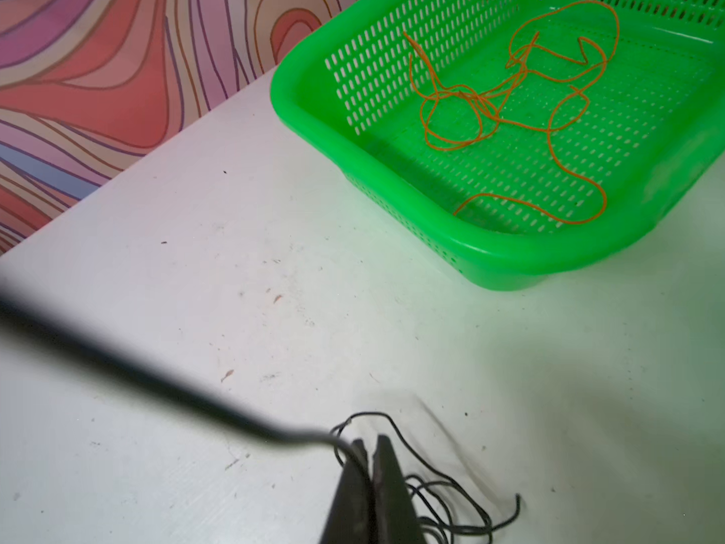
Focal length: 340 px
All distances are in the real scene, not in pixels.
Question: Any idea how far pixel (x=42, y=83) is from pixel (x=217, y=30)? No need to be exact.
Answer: 213 mm

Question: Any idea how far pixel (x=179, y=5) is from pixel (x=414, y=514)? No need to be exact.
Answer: 556 mm

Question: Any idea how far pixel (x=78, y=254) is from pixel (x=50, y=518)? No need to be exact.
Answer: 237 mm

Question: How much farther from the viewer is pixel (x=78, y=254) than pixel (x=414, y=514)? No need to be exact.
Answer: 294 mm

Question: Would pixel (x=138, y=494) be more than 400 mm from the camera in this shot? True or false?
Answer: false

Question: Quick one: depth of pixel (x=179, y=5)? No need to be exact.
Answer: 416 mm

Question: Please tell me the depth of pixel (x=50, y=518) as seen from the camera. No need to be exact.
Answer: 230 mm

